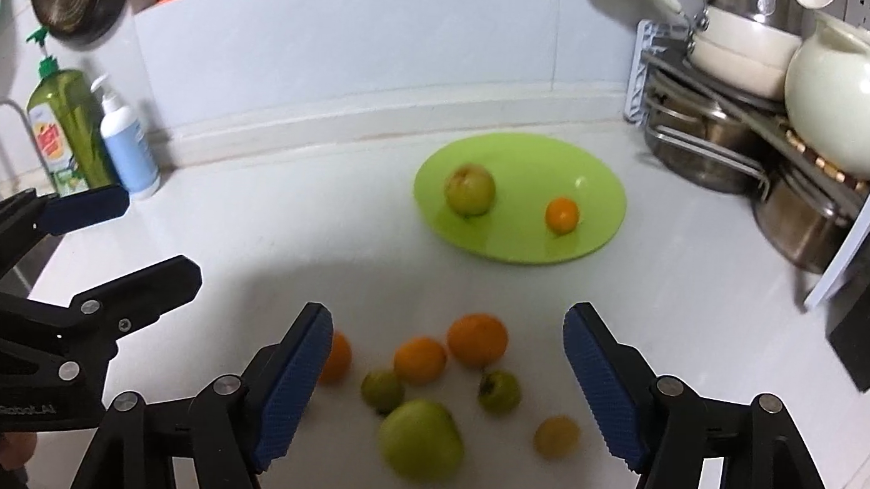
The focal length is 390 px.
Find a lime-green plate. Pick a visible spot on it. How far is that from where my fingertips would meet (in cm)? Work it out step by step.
Where the fingertips would meet: at (452, 306), depth ≈ 12.9 cm
Lime-green plate: at (534, 170), depth ≈ 43.4 cm
Forward = object depth - fingertip depth = 43.4 - 12.9 = 30.5 cm
Right of the fingertips ≈ 9.7 cm
Down from the fingertips ≈ -7.1 cm
Total distance = sqrt(forward^2 + right^2 + down^2) = sqrt(30.5^2 + 9.7^2 + (-7.1)^2) = 32.8 cm
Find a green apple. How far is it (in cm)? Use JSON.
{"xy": [419, 438], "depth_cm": 17.1}
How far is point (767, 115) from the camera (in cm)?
29.5
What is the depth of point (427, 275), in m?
0.322
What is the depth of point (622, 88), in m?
0.533
